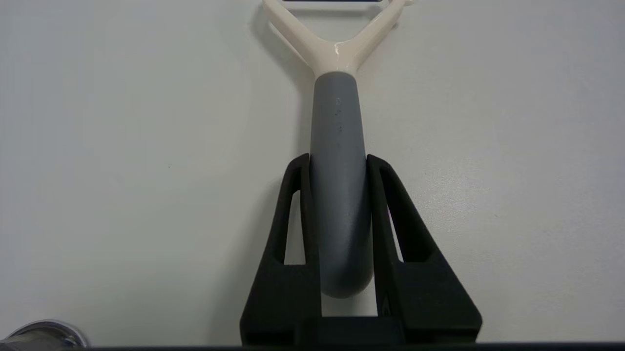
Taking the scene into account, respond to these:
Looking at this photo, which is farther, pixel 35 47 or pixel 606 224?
pixel 35 47

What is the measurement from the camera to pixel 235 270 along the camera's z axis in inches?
4.95

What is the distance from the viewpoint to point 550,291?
126 mm

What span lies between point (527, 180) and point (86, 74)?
0.212 meters

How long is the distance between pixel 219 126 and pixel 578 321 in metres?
0.169

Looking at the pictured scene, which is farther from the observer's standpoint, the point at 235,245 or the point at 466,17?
the point at 466,17

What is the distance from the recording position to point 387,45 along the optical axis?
0.159 m

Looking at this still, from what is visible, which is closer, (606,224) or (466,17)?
(606,224)

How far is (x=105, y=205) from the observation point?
0.132 meters

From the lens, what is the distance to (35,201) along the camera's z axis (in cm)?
13.2

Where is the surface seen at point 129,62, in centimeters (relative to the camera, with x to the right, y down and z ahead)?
(-9.2, -5.8, 15.3)

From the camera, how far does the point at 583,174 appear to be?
140mm

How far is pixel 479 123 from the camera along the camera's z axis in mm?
147

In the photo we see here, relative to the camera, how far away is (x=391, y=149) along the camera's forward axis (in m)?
0.142

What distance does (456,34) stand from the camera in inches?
6.34

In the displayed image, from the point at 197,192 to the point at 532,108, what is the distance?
0.160 meters

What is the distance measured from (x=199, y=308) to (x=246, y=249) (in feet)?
0.093

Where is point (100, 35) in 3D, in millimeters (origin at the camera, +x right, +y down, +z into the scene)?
(-110, -73, 158)

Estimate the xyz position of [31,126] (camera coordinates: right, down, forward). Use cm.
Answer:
(-13.0, -2.4, 14.2)

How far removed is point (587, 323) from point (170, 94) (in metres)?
0.202

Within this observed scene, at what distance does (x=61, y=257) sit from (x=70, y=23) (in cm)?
11.8
